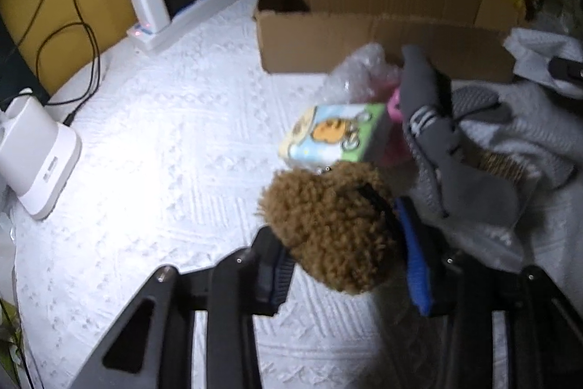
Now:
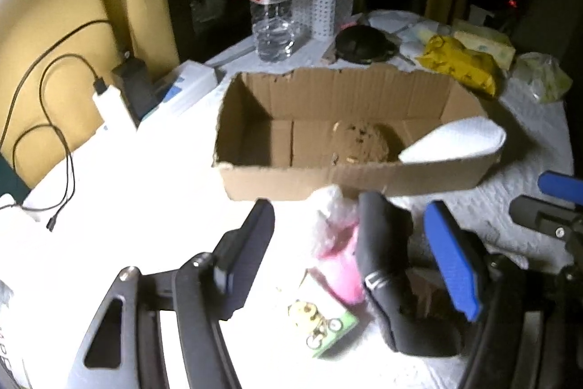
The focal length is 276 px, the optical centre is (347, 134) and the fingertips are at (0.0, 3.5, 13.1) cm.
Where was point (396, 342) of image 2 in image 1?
[444, 198]
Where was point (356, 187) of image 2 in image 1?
[398, 49]
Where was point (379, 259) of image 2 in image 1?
[426, 95]
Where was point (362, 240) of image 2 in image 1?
[407, 80]
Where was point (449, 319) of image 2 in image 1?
[502, 177]
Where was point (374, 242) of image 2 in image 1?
[420, 79]
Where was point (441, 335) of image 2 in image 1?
[497, 193]
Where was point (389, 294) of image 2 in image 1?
[438, 133]
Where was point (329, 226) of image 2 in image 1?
[370, 78]
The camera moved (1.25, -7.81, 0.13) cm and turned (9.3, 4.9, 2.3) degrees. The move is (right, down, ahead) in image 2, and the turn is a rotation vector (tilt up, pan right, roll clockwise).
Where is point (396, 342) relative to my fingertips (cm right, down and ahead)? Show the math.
Same point in image 1: (444, 198)
Lens distortion: too large to triangulate
Estimated depth: about 13.9 cm
Right of the camera: about 3.2 cm
Down from the camera: about 13.4 cm
Offset = (right, down, depth) - fingertips = (3.2, 13.4, 13.9) - (0.0, 3.5, 13.1) = (3.2, 9.9, 0.8) cm
Is that point where the fingertips would close? no
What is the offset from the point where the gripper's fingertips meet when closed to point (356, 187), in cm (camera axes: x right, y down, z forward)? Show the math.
Same point in image 1: (398, 49)
Lens distortion: small
With the camera's turn undone = (398, 49) rotated by (-9.3, -4.9, -2.3) degrees = (370, 95)
Parallax in y = 95 - 187 = -92 px
Pixels from centre = 95 - 134 = -39 px
Depth = (focal length * move down - pixels from centre * move ahead) / parallax = (276 * (-7.81) - (-39) * 0.13) / (-92) = (-2155.56 - (-5.07)) / (-92) = -2150.49 / (-92) = 23.4 cm
Right of the camera = (x - centre x) * depth / focal length = (356 - 347) * 23.4 / 276 = 0.8 cm
Down from the camera = (y - centre y) * depth / focal length = (187 - 134) * 23.4 / 276 = 4.5 cm
Offset = (right, down, depth) - fingertips = (0.8, 4.5, 23.4) - (0.0, 3.5, 13.1) = (0.8, 1.0, 10.3) cm
Is that point where the fingertips would close? no
